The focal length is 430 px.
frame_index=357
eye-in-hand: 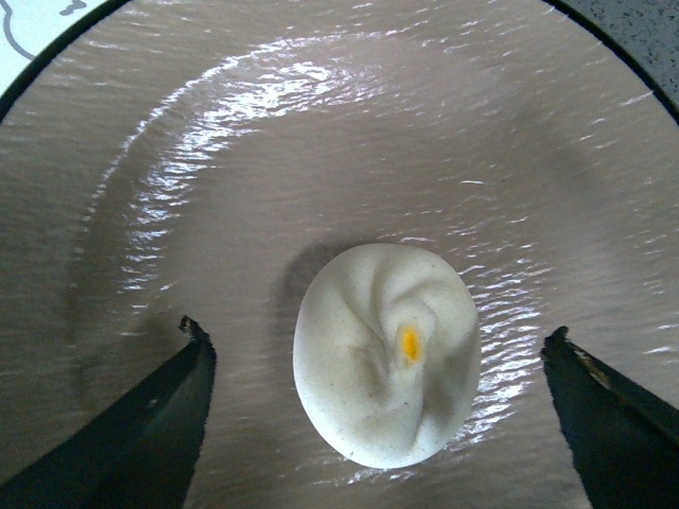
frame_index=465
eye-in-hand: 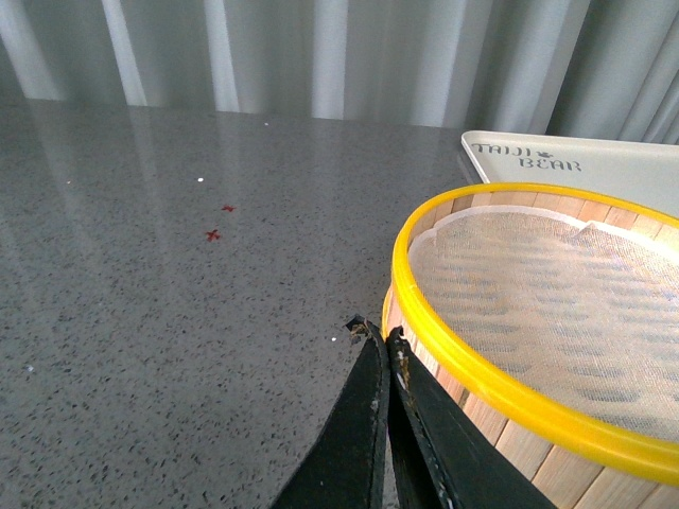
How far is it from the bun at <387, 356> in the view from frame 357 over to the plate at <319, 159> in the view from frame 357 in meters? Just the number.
0.062
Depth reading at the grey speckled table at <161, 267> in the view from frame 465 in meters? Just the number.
0.317
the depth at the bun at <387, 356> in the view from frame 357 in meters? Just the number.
0.097
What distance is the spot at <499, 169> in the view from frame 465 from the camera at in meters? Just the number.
0.521
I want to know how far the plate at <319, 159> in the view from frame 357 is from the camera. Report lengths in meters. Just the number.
0.126
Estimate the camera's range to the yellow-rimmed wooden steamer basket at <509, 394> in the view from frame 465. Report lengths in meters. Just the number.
0.159
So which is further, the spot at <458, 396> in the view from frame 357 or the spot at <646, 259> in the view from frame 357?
spot at <646, 259> in the view from frame 357
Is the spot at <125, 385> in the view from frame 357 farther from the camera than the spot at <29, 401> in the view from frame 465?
No.
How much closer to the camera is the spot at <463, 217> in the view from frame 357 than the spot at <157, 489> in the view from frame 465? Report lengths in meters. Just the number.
0.053
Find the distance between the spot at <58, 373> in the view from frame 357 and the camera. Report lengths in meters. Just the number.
0.098
